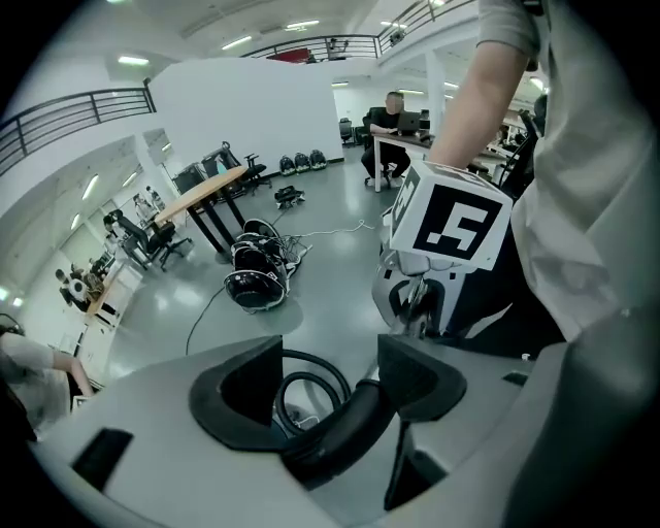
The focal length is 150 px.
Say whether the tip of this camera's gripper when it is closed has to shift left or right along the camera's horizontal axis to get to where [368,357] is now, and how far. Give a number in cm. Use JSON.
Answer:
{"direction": "right", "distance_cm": 20.2}

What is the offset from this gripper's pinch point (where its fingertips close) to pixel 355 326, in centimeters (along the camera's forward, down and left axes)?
(78.8, 34.3, -14.4)

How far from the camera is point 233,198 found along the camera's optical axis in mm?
3028

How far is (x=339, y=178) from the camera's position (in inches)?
103.94

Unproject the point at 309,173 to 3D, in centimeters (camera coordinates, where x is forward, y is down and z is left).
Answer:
(316.4, -193.4, 44.9)

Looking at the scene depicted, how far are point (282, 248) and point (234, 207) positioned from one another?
3.131 ft

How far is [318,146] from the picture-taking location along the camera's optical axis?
3.229 metres

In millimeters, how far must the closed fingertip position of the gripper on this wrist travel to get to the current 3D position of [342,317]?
897

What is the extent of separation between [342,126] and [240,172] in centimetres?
559.4

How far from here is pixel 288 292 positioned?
114.6 centimetres

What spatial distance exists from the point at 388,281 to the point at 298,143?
162.61 inches

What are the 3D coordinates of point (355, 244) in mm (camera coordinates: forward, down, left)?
(1380, -147, -224)

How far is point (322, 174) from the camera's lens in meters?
2.981

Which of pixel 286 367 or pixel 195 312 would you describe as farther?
pixel 195 312

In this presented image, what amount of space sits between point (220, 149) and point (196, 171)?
84.9 cm

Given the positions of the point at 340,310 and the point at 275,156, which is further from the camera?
the point at 275,156

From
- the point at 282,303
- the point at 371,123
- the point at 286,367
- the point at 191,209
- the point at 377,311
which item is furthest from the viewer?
the point at 371,123

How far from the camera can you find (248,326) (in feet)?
3.241

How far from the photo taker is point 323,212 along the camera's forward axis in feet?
6.091

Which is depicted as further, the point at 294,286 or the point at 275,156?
the point at 275,156

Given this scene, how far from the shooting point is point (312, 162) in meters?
3.185

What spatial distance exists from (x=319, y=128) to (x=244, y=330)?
4076 mm

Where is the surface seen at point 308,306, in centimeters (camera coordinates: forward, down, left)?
(104.0, 31.4, 14.7)

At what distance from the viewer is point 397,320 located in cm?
18.5

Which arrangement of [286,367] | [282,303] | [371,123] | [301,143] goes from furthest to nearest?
[301,143] → [371,123] → [282,303] → [286,367]

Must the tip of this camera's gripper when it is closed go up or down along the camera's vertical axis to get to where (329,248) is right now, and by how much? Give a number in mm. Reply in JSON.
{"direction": "up", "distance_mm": 174}

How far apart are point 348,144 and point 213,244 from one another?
5863 mm
